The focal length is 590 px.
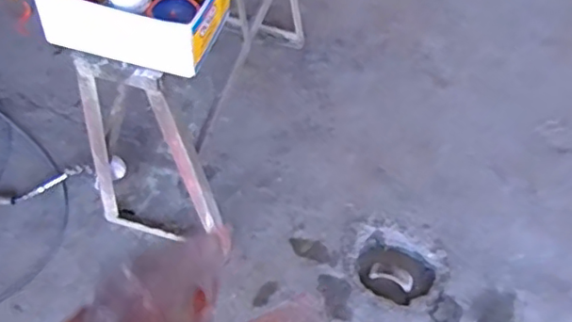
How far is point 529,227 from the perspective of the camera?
1896 millimetres

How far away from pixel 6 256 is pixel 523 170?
168.9 centimetres

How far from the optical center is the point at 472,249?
6.031ft

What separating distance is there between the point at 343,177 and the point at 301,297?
1.497ft

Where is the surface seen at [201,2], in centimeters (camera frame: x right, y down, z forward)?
(-17.0, -31.9, 117.4)

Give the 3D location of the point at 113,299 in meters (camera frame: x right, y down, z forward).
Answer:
(-0.104, 0.084, 0.358)

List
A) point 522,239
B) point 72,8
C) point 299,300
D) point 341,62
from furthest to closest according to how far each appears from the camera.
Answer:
point 341,62
point 522,239
point 299,300
point 72,8

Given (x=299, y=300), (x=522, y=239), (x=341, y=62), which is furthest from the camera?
(x=341, y=62)

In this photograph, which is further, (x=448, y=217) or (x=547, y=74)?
(x=547, y=74)

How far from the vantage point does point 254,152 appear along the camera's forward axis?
200.3cm

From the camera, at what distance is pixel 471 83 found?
2.23 meters

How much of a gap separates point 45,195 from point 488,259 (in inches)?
54.05

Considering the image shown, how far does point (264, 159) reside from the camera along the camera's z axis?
1.99 m

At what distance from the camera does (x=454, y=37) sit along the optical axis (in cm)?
250.4

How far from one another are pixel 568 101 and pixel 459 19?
2.060ft

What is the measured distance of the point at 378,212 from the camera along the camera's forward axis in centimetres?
190.4

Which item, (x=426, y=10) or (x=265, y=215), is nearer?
(x=265, y=215)

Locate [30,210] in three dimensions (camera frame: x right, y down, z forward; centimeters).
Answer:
(-78.8, 15.2, 181.3)

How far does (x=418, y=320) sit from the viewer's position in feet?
5.54

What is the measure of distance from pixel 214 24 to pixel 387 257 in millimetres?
943

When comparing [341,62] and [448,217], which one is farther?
[341,62]

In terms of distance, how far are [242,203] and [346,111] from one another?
0.56 metres

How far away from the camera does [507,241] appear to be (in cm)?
185.6
